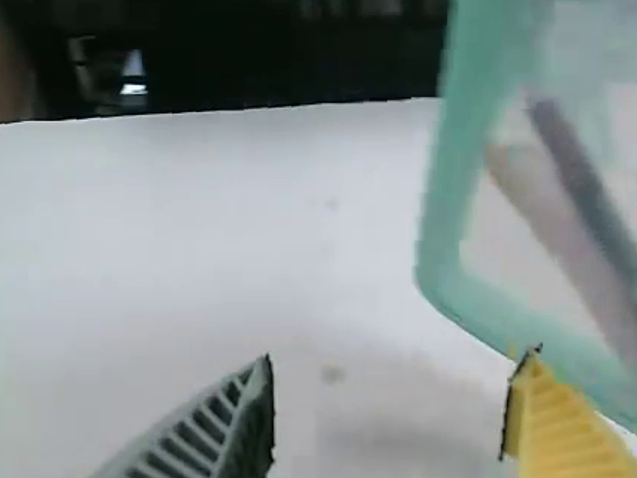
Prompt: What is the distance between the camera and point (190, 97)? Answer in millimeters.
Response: 687 millimeters

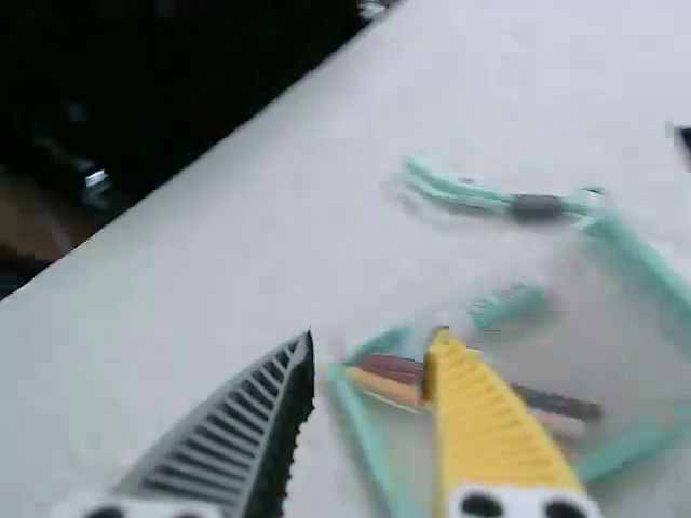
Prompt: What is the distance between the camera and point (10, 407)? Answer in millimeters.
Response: 406 millimeters

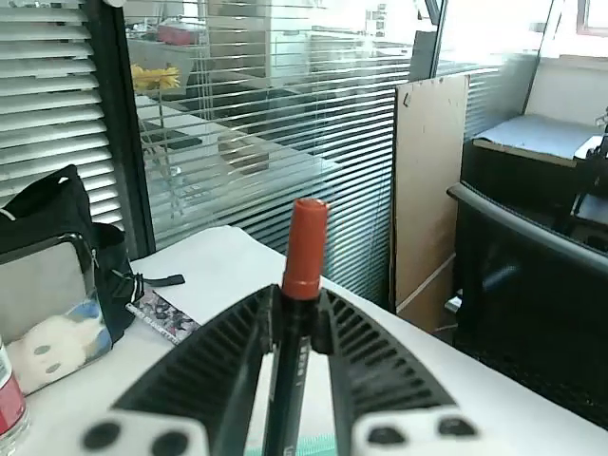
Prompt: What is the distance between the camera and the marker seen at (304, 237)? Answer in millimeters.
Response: 129 millimeters

